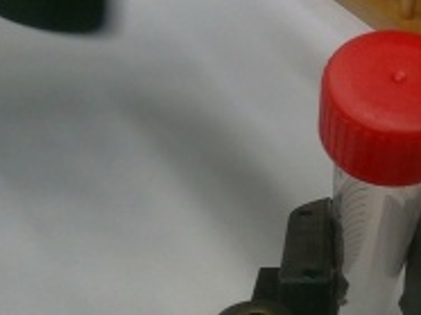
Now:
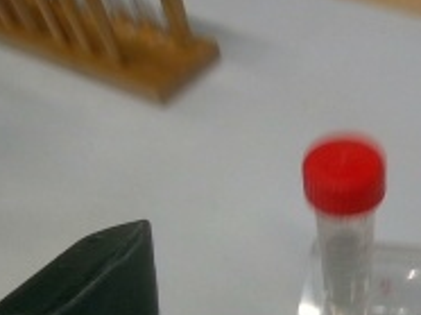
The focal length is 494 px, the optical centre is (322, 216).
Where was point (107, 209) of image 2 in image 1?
out of view
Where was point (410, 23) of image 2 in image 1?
out of view
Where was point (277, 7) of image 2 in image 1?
out of view
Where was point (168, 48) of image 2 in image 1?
out of view
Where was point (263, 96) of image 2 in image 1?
out of view
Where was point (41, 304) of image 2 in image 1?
on the gripper
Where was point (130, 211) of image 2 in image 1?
out of view
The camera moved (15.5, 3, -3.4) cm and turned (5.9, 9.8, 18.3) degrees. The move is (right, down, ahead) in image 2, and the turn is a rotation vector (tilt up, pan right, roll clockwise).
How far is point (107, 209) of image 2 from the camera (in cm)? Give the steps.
Match in image 1: out of view, so can't triangulate
Depth by eye: about 28.3 cm
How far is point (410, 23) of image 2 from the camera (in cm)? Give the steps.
Match in image 1: out of view, so can't triangulate
Depth by eye: about 40.1 cm
